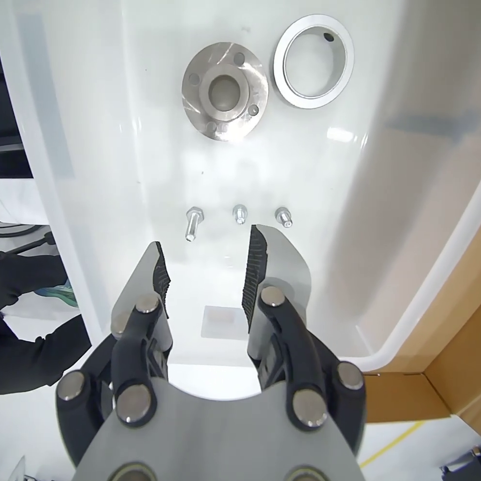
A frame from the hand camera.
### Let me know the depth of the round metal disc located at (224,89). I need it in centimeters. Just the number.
13.8

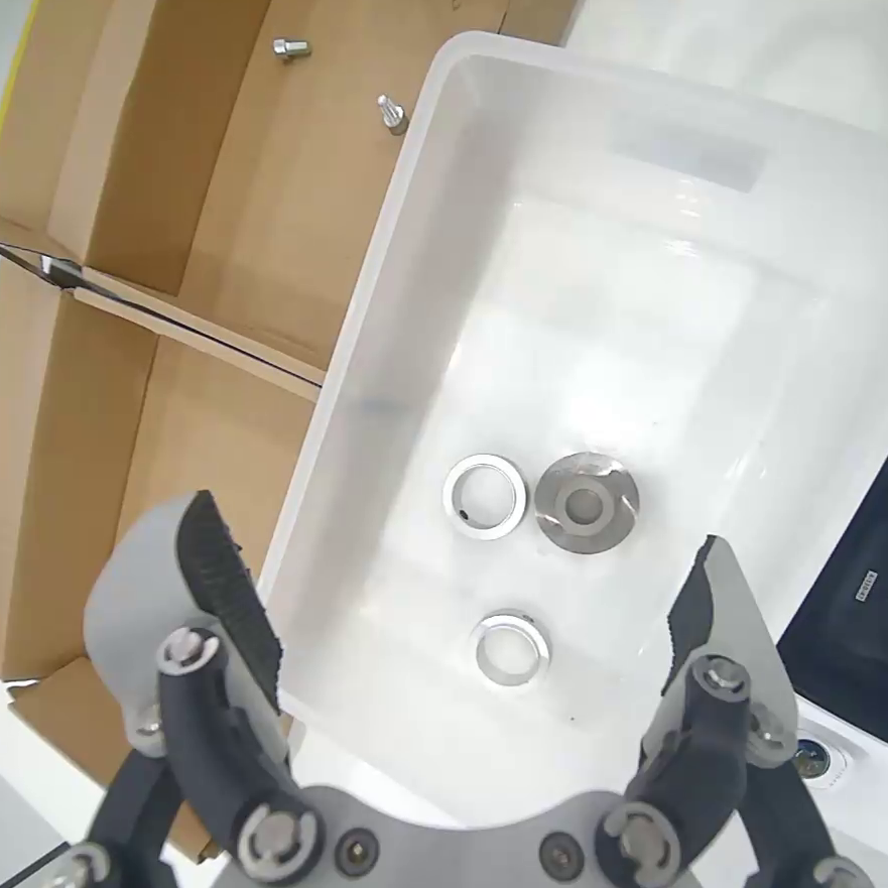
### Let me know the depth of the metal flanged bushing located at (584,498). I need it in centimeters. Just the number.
25.1

